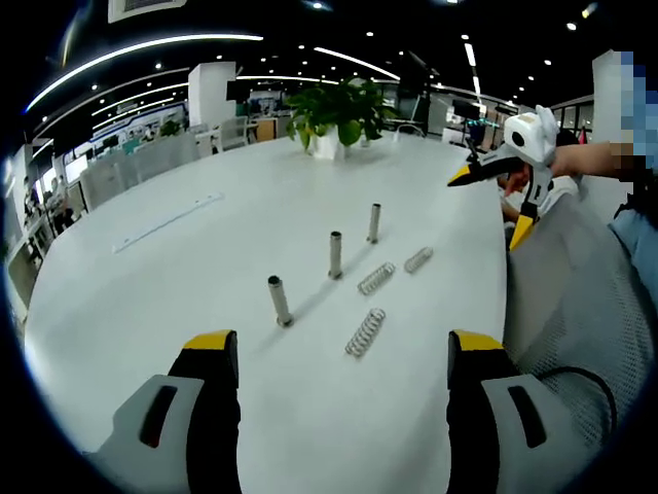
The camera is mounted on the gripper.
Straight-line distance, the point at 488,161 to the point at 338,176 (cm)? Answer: 38.4 centimetres
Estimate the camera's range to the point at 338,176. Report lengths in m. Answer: 0.562 metres
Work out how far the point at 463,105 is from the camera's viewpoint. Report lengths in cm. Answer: 368.4 centimetres
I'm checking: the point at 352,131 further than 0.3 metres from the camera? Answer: Yes
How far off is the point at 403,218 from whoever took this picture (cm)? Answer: 37.6 centimetres
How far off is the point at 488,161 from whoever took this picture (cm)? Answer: 25.5 centimetres
